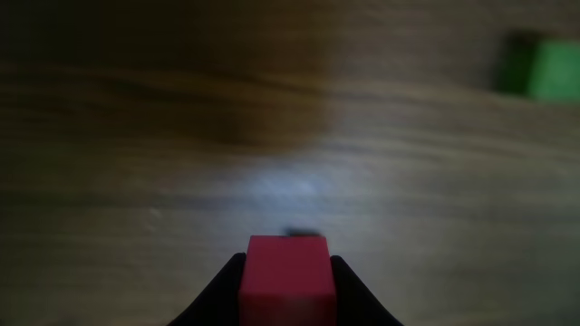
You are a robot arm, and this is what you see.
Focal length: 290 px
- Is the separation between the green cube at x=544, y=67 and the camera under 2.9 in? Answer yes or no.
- No
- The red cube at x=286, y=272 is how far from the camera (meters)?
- Maybe 0.079 m.
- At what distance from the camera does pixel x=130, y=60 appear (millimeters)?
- It's 152 mm away.
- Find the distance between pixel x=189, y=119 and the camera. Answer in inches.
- Its depth is about 6.4 in.
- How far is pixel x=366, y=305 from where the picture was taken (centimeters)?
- Depth: 6.4 cm.
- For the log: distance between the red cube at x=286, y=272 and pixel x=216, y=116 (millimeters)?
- Somewhere around 108 mm.
